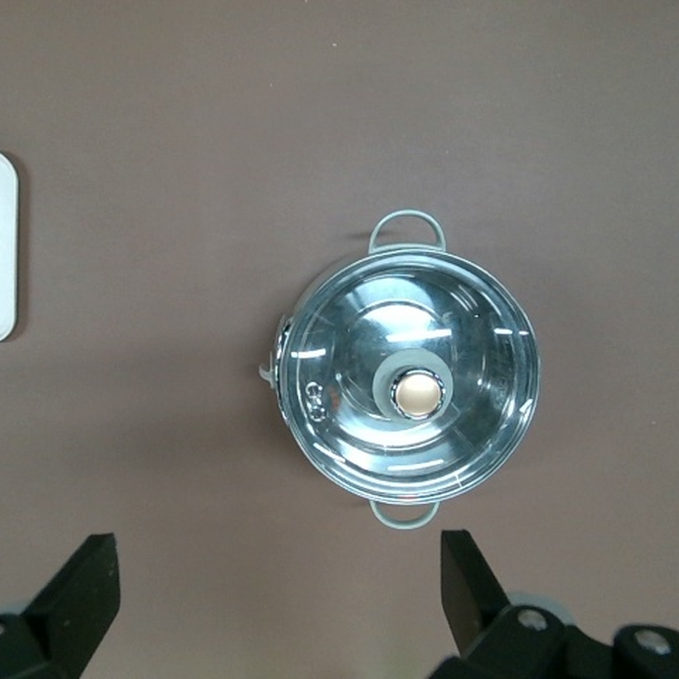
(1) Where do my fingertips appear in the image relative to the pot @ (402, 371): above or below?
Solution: Below.
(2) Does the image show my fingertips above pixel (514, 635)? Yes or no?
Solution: Yes.
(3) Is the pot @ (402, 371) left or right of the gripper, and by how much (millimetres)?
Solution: 87 to the right
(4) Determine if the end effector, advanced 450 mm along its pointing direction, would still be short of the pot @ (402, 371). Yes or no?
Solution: No.
